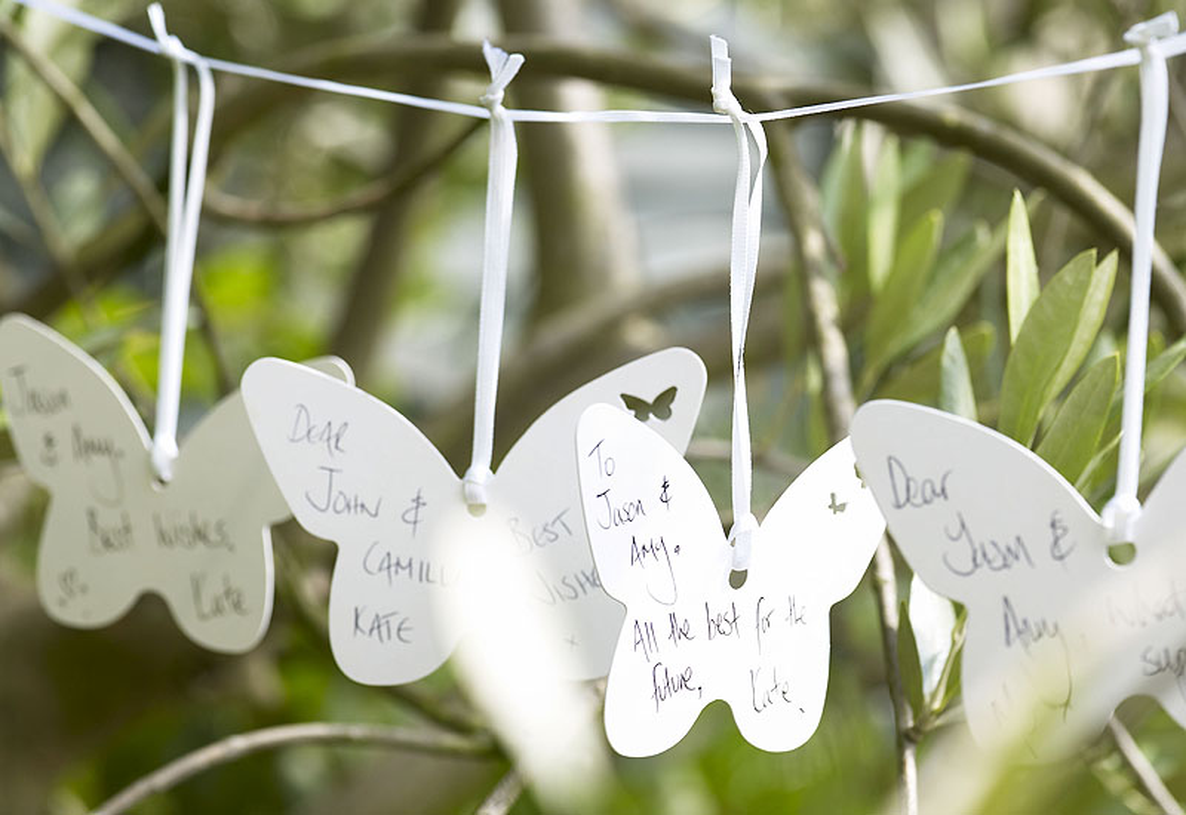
1. Q: distance between the green leaf near column 1054, row 341 and the paper butterfly cutout near column 426, row 504?
Around 5.6 inches
2. Tell me the distance from the viewpoint to the white ribbon near column 740, row 286.
Around 15.6 inches
3. For this image, determine the depth of the green leaf near column 1054, row 341.
Around 15.7 inches
4. Distance from the butterfly wing near column 998, row 566 to the white ribbon near column 740, row 286?
Around 3.2 inches
